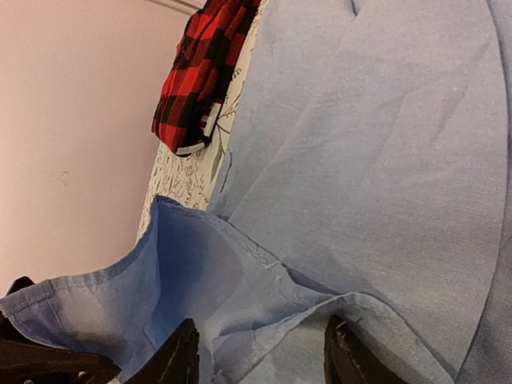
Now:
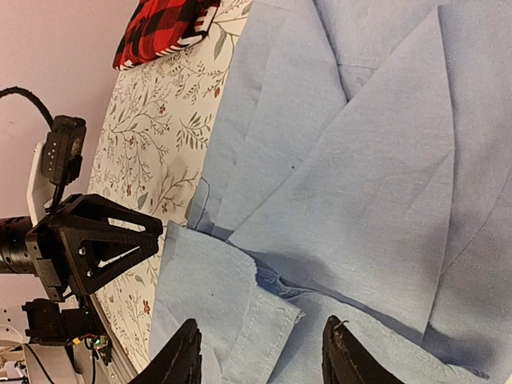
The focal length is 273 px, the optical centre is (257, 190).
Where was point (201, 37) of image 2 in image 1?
[203, 144]
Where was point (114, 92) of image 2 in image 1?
[158, 152]
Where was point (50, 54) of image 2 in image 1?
[95, 110]
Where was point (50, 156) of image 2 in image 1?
moved
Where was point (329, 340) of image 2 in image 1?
on the gripper
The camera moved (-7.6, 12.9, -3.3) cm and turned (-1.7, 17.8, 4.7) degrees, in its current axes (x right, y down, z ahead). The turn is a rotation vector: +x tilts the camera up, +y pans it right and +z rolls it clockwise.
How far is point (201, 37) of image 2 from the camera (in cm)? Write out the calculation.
In image 1: (203, 144)
Lens distortion: too large to triangulate
Estimated depth ≈ 27.5 cm
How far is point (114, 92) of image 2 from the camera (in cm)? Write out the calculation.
In image 1: (158, 152)
Lens distortion: too large to triangulate
Estimated depth ≈ 47.9 cm
